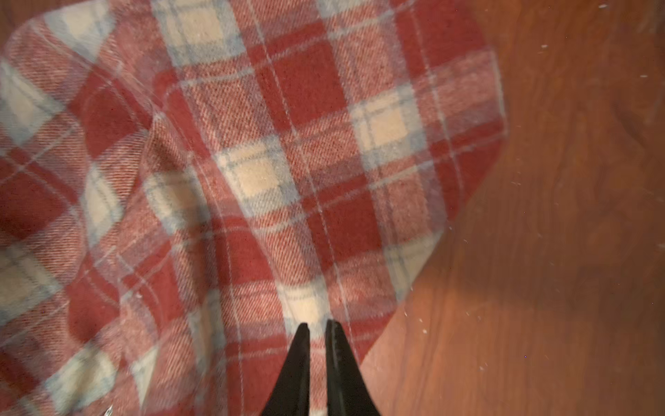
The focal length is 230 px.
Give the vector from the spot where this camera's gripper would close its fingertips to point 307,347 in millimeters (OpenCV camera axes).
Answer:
(-7, -5, -13)

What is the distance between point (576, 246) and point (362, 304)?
16.0 cm

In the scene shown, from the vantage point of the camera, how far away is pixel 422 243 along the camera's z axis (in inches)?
6.83

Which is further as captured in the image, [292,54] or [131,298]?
[131,298]

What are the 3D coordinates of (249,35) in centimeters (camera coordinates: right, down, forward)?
(-4.5, -9.2, 13.5)

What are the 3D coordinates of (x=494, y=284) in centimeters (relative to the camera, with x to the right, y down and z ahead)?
(12.4, 5.4, 17.1)

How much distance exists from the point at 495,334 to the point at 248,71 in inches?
9.26

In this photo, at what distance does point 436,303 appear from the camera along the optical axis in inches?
6.84

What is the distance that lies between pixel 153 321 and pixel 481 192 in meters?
0.250

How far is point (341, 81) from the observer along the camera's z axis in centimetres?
14.3

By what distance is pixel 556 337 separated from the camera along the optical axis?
0.167 m

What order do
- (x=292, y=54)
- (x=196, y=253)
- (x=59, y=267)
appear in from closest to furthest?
(x=292, y=54) < (x=196, y=253) < (x=59, y=267)

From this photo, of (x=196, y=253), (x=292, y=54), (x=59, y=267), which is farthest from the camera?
(x=59, y=267)

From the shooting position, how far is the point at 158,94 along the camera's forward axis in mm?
143

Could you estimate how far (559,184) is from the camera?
0.560 feet

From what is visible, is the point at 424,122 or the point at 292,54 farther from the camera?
the point at 424,122

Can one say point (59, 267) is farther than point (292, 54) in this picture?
Yes

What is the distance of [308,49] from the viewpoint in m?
0.139

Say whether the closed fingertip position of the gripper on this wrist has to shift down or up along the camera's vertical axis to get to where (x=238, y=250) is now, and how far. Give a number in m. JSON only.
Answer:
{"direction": "up", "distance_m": 0.021}

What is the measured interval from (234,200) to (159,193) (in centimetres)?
4.9

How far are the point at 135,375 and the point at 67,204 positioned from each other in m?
0.133

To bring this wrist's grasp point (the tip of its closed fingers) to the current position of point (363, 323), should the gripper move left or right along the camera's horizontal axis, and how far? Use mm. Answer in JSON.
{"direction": "right", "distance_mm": 27}

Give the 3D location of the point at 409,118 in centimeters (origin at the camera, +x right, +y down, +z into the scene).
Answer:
(5.6, -5.6, 15.9)

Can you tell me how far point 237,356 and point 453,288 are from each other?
6.61 inches

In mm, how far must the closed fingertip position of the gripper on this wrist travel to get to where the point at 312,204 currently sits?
76

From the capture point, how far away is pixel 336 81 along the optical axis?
5.63 inches

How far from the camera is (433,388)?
0.562ft
